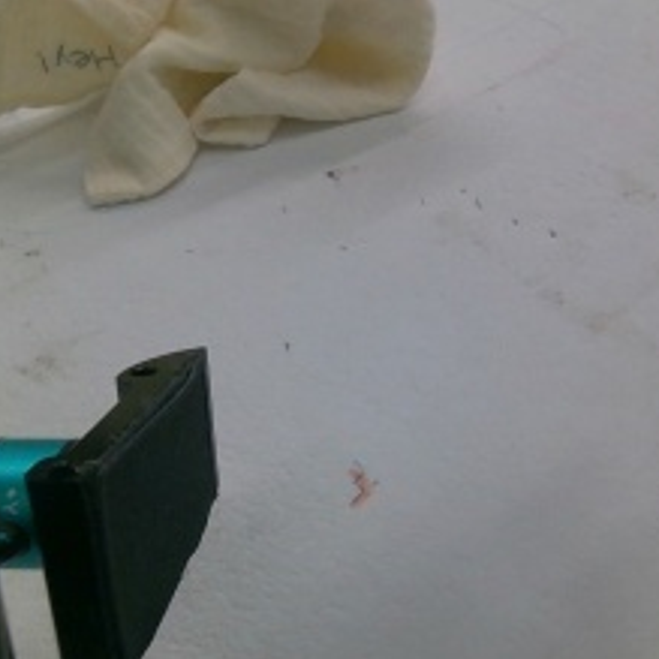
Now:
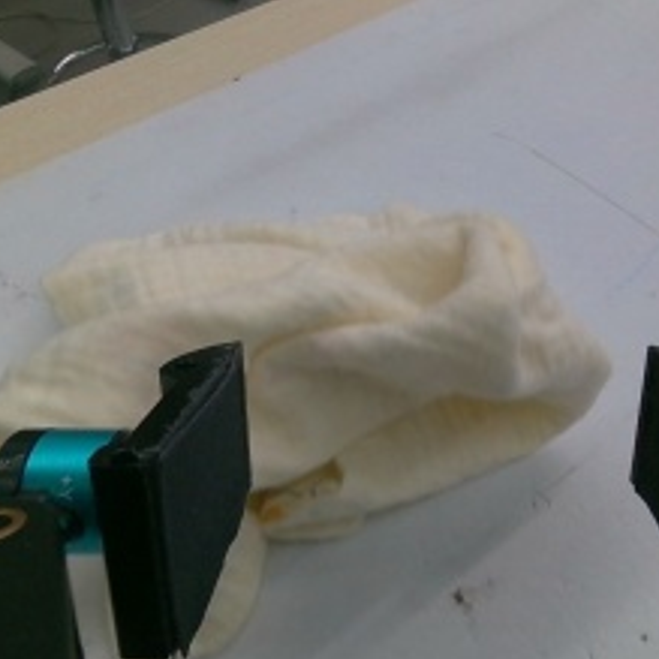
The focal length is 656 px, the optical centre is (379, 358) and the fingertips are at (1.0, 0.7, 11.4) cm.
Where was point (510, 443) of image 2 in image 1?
[376, 96]
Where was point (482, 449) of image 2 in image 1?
[357, 94]
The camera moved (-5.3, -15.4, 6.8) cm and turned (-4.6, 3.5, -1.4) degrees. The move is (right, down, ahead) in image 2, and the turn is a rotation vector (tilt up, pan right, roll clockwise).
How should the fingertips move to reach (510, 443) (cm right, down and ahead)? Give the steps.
In image 1: (376, 96)
Lens distortion: small
With the camera's turn undone = (376, 96) rotated by (4.6, -3.5, 1.4) degrees = (342, 32)
Parallax in y = 32 - 443 = -411 px
Pixels from centre = 32 - 358 = -326 px
Depth = (focal length * move down - pixels from centre * move ahead) / parallax = (656 * (-15.4) - (-326) * 6.8) / (-411) = (-10102.4 - (-2216.8)) / (-411) = -7885.6 / (-411) = 19.2 cm
Right of the camera = (x - centre x) * depth / focal length = (510 - 379) * 19.2 / 656 = 3.8 cm
Down from the camera = (y - centre y) * depth / focal length = (443 - 358) * 19.2 / 656 = 2.5 cm
Offset = (right, down, depth) - fingertips = (3.8, 2.5, 19.2) - (1.0, 0.7, 11.4) = (2.8, 1.8, 7.8) cm
Would the fingertips close on that exact spot? no
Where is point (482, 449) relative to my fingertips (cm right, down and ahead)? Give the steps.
In image 1: (357, 94)
Lens distortion: small
With the camera's turn undone = (357, 94) rotated by (4.6, -3.5, 1.4) degrees = (323, 28)
Parallax in y = 28 - 449 = -421 px
Pixels from centre = 28 - 358 = -330 px
Depth = (focal length * move down - pixels from centre * move ahead) / parallax = (656 * (-15.4) - (-330) * 6.8) / (-421) = (-10102.4 - (-2244)) / (-421) = -7858.4 / (-421) = 18.7 cm
Right of the camera = (x - centre x) * depth / focal length = (482 - 379) * 18.7 / 656 = 2.9 cm
Down from the camera = (y - centre y) * depth / focal length = (449 - 358) * 18.7 / 656 = 2.6 cm
Offset = (right, down, depth) - fingertips = (2.9, 2.6, 18.7) - (1.0, 0.7, 11.4) = (1.9, 1.9, 7.3) cm
Would the fingertips close on that exact spot? no
